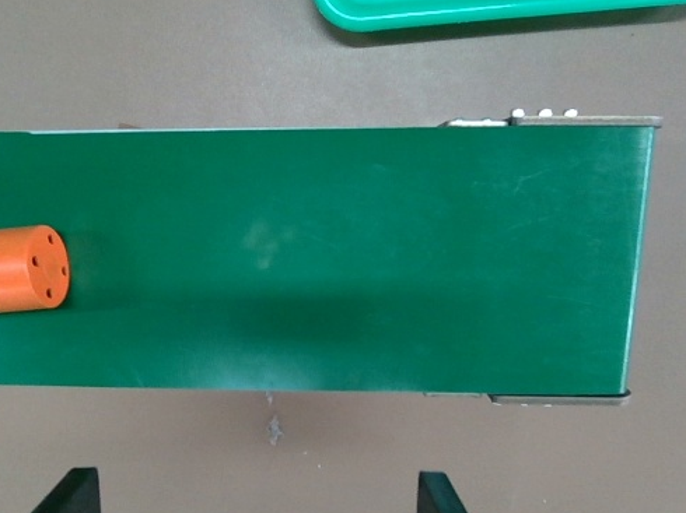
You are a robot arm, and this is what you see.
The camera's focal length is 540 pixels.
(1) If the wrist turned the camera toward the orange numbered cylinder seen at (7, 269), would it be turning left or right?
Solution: left
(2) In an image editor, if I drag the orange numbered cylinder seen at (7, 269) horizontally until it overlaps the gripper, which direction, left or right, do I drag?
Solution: right
